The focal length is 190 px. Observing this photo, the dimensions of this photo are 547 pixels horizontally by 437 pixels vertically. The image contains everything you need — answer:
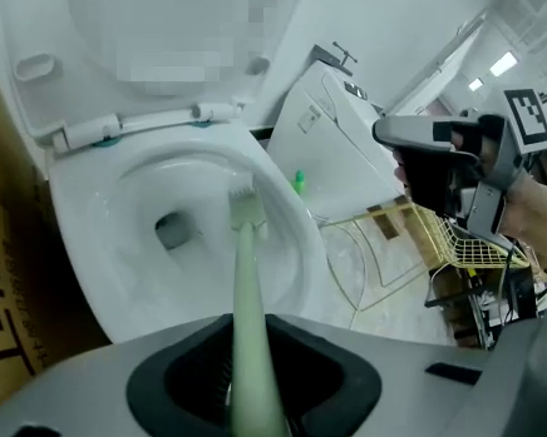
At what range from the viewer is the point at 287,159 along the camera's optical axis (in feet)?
2.79

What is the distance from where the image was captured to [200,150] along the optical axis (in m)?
0.32

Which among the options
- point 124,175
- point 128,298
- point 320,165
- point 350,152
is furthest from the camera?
point 320,165

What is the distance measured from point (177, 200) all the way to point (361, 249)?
1017 millimetres

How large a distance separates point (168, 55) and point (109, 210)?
0.23 metres

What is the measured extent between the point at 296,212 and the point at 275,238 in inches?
2.66

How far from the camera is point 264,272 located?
13.52 inches

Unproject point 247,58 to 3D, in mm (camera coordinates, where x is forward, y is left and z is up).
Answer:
(241, 31, 248)

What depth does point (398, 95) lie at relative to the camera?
196.3 centimetres

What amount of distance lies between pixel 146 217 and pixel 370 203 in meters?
0.81

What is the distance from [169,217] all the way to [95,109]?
0.31 m

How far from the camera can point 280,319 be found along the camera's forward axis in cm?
9.7

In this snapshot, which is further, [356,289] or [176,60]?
[356,289]

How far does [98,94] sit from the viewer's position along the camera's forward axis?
13.9 cm

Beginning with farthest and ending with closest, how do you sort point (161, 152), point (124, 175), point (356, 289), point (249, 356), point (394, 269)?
point (394, 269)
point (356, 289)
point (161, 152)
point (124, 175)
point (249, 356)

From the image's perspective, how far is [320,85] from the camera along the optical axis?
2.063 ft

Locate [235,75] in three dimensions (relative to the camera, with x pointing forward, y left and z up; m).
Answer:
(0.258, 0.054, 0.229)

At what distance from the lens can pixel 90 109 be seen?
0.473 feet

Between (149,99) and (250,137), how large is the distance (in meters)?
0.20

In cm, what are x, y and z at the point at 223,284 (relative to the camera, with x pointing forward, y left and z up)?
(34.6, 9.4, -13.0)

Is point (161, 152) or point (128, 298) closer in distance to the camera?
point (128, 298)

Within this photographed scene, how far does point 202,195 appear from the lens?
393 millimetres

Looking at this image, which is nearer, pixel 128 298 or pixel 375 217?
pixel 128 298
